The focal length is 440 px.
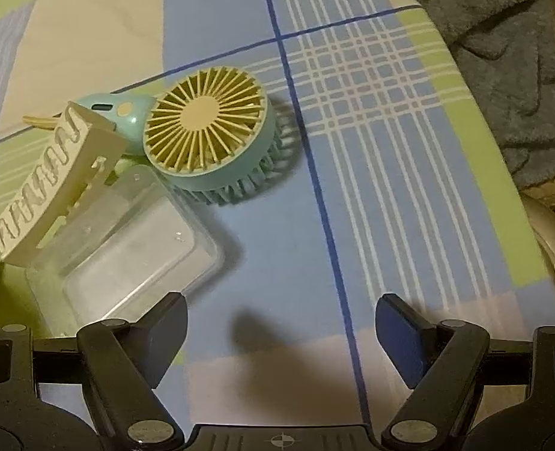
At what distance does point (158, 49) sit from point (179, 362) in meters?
0.19

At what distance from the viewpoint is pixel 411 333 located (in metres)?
0.10

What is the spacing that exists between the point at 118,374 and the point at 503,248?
6.50 inches

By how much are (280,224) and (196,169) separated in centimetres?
4.7

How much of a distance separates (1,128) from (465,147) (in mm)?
309

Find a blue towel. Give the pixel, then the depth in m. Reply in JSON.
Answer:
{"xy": [512, 43], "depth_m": 0.486}

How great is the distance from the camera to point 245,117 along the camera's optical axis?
7.55 inches

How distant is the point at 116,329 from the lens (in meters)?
0.10

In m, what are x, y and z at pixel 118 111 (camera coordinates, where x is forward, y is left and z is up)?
(0.214, 0.082, 0.057)

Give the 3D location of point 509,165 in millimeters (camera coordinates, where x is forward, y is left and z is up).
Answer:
(472, -272, 66)

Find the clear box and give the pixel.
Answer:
[139, 253]

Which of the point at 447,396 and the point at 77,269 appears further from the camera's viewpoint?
the point at 77,269

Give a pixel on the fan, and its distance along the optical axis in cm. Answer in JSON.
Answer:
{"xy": [205, 121], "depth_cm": 19.7}

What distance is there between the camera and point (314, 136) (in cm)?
21.9

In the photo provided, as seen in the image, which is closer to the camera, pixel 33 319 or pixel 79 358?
pixel 79 358

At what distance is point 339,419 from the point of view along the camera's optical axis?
0.558 feet

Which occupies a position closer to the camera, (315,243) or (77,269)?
(315,243)

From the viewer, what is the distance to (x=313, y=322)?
18.7 centimetres

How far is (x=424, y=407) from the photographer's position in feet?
0.21

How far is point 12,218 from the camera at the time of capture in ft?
0.64
